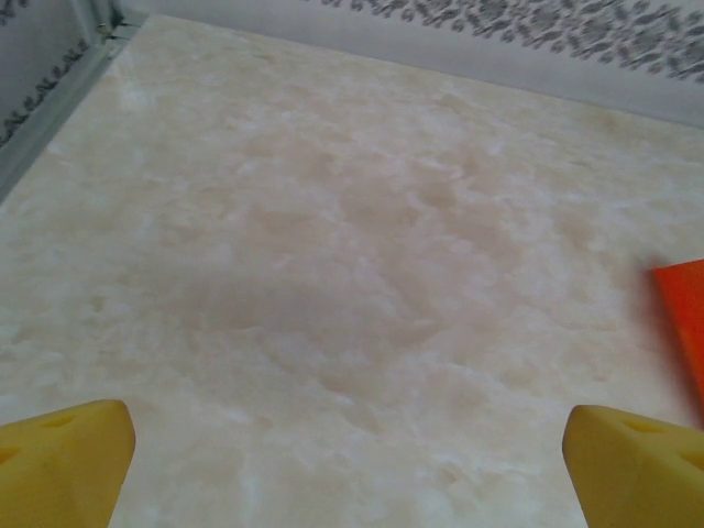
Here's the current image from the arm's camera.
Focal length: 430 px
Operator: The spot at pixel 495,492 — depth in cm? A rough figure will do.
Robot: Approximately 27 cm
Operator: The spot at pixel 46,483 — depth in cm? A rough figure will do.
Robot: Approximately 7 cm
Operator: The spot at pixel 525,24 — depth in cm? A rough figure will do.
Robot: Approximately 49 cm
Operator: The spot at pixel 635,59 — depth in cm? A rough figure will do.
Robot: Approximately 50 cm
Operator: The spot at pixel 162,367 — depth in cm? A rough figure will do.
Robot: Approximately 29 cm
